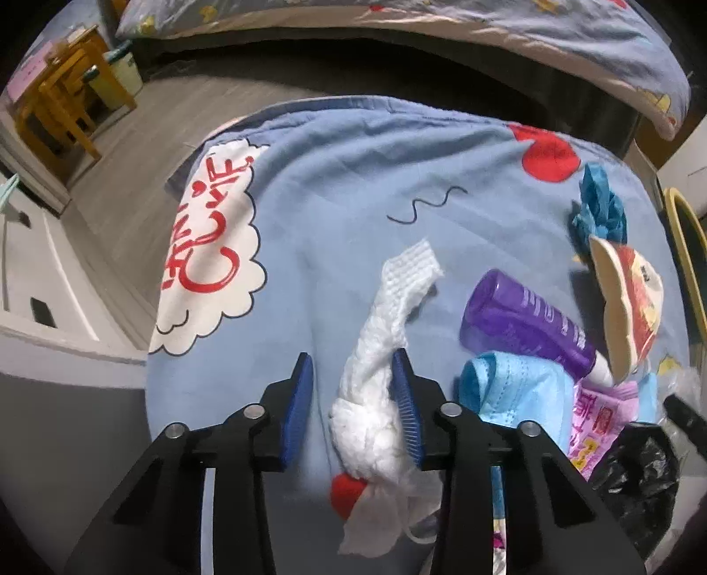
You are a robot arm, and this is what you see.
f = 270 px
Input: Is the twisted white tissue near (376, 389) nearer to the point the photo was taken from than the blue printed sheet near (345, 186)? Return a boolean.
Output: true
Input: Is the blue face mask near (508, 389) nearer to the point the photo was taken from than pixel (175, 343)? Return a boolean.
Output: true
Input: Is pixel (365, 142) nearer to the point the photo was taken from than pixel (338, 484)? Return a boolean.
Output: false
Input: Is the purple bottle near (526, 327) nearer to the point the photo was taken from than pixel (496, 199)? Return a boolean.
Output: true
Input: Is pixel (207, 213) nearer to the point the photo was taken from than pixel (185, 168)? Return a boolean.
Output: true
